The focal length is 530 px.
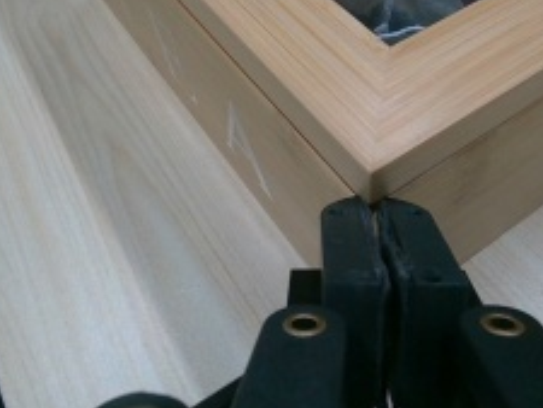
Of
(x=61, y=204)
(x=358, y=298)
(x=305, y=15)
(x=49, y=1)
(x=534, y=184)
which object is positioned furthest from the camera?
(x=49, y=1)

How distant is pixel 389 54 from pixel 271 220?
9.5 centimetres

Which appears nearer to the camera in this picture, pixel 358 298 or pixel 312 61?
pixel 358 298

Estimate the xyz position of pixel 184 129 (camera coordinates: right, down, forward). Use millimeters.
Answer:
(-36, -31, 224)

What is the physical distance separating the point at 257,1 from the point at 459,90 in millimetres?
44

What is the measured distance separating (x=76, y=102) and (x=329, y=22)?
6.49 inches

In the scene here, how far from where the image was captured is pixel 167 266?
190 mm

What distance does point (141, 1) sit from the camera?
19.5 centimetres

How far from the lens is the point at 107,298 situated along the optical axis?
0.610 feet

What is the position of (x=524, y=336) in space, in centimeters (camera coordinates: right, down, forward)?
(3.2, 1.7, 6.4)

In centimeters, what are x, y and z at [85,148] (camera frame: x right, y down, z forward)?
(-7.6, -2.3, 22.6)

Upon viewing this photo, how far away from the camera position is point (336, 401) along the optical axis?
5.7 centimetres

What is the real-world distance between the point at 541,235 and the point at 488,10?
9.5 cm

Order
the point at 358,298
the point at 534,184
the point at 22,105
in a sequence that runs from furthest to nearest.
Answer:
the point at 22,105, the point at 534,184, the point at 358,298

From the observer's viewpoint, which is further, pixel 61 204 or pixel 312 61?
pixel 61 204

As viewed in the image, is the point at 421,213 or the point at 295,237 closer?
the point at 421,213

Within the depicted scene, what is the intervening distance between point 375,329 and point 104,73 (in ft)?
0.695

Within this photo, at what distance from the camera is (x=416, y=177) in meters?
0.087

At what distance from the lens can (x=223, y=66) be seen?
133 mm

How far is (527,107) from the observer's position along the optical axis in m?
0.112

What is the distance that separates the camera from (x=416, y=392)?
0.250 feet

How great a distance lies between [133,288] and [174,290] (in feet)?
0.049

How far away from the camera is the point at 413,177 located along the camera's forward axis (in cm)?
8.7
